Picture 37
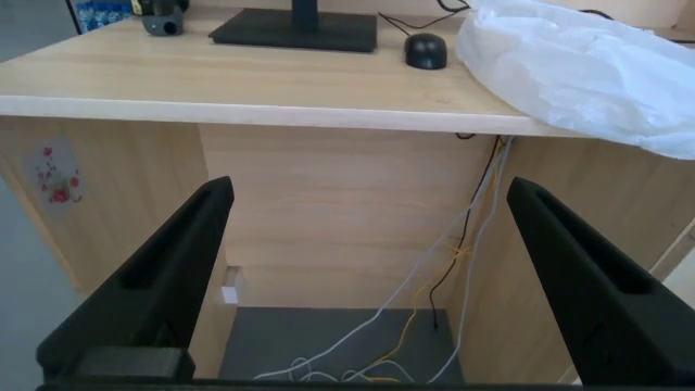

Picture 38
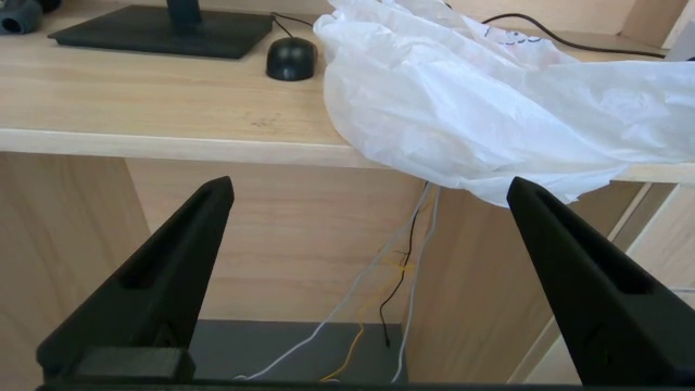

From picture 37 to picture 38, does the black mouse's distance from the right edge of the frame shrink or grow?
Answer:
grow
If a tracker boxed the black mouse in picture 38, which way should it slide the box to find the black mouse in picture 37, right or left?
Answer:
right
